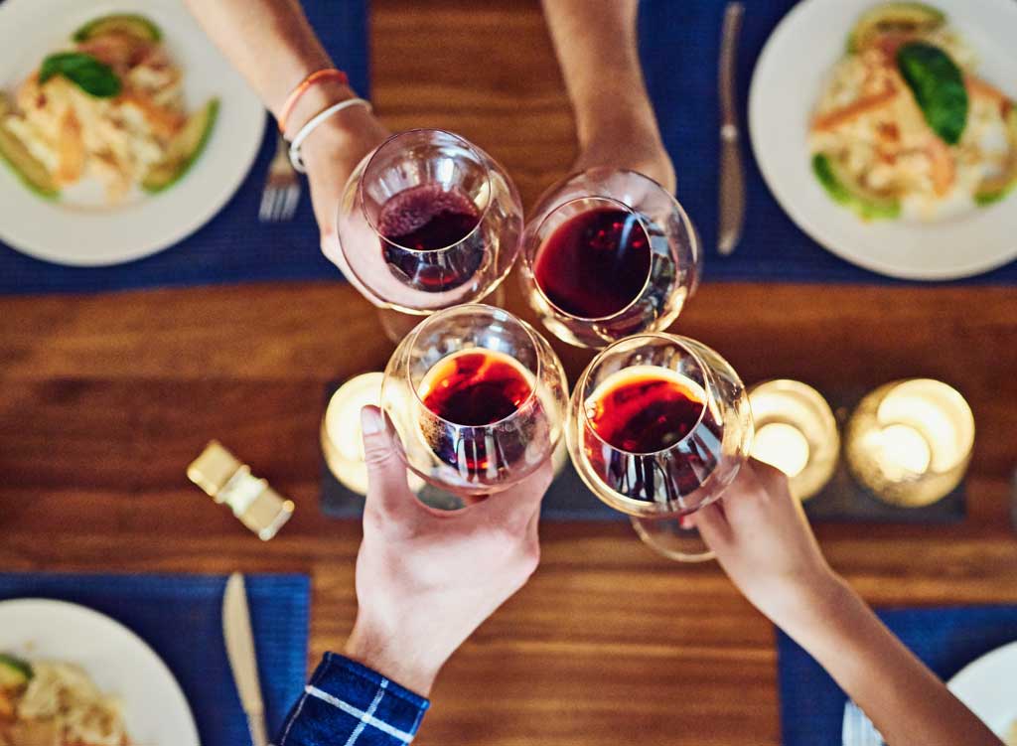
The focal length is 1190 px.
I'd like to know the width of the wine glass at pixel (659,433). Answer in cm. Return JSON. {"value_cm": 9.9}
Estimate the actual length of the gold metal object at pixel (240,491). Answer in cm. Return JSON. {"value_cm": 7.2}
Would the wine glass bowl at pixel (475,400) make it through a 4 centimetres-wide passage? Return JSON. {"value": false}
